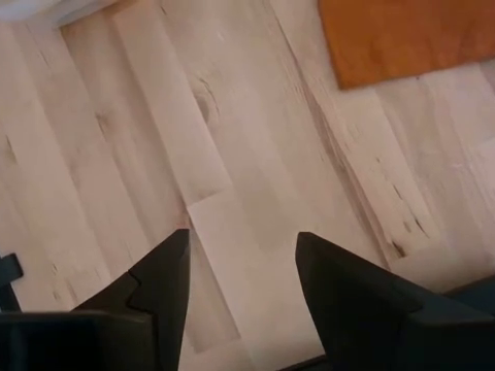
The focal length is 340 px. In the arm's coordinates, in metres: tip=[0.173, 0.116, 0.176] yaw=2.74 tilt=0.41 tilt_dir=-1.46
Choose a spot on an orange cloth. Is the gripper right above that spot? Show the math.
Orange cloth: at (396, 37)
Going straight down, the gripper lands at: (263, 209)
Offset right in the picture ≈ 0.107 m
Offset up in the picture ≈ 0.141 m
Picture right, in the arm's axes = (cos(yaw), sin(yaw)) = (cos(2.74), sin(2.74)) = (-0.920, 0.391)
Picture up, in the arm's axes = (-sin(yaw), cos(yaw)) = (-0.391, -0.920)
Move = offset right × picture right + offset up × picture up = 0.107 × (-0.920, 0.391) + 0.141 × (-0.391, -0.920) = (-0.154, -0.088) m
Goal = tip + move = (0.173, 0.116) + (-0.154, -0.088) = (0.019, 0.028) m
Distance to move = √((-0.154)² + (-0.088)²) = 0.177 m
Lined up (within 0.02 m)? 0.177 ≥ 0.02, so no
